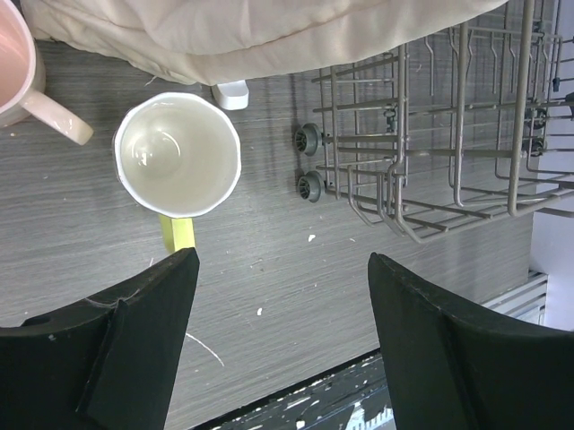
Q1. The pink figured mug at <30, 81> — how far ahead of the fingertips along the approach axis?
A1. about 11.0cm

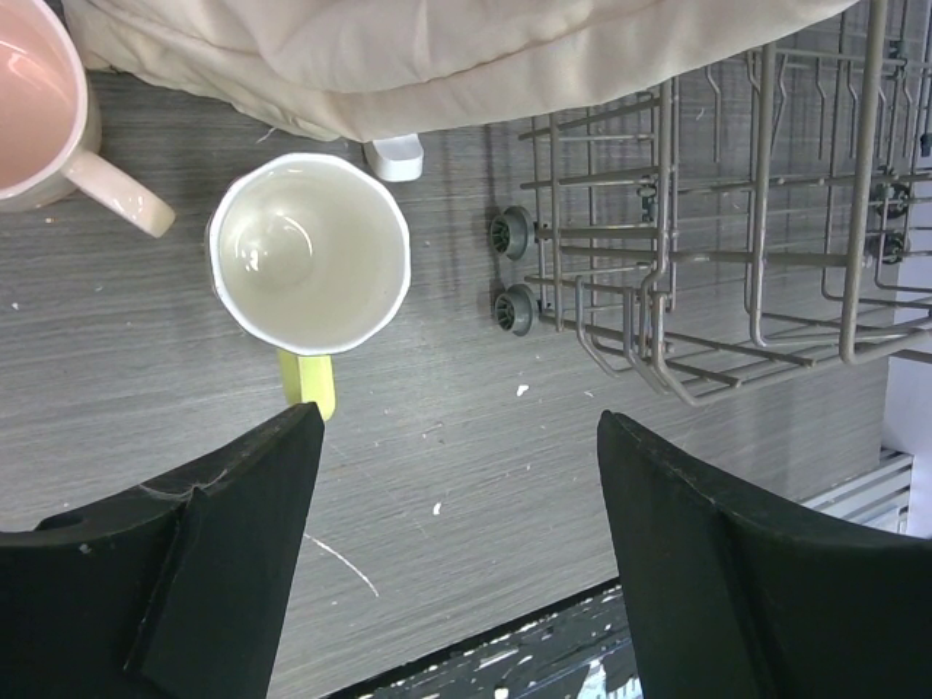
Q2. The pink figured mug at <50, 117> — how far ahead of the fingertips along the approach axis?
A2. about 17.6cm

